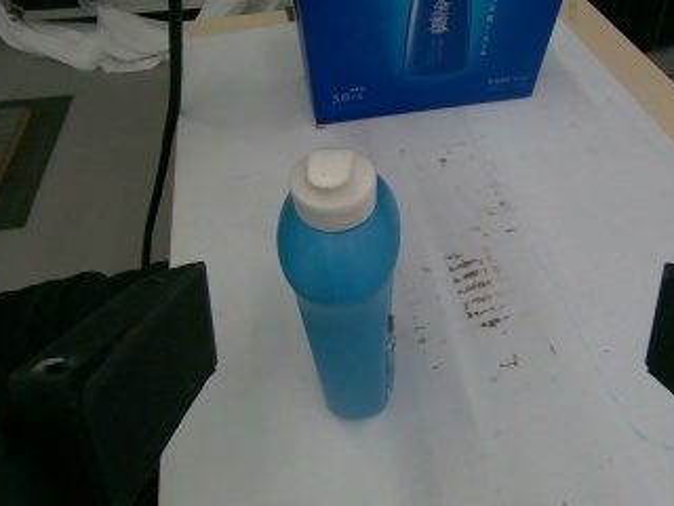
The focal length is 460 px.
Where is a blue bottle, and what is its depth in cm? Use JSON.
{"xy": [340, 220], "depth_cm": 16.7}
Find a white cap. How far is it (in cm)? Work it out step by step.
Position in the image: (333, 178)
Edges: (291, 190), (373, 190)
Size in the image = 373 - 291 = 82 px
Real size ~ 3.0 cm
Distance from the camera = focal length * real size / size in the image = 460 * 3.0 / 82 = 16.8 cm
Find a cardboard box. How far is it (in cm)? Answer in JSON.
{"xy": [407, 55], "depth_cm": 43.6}
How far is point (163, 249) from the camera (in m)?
1.15
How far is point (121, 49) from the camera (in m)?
1.62
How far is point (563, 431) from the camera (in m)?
0.30
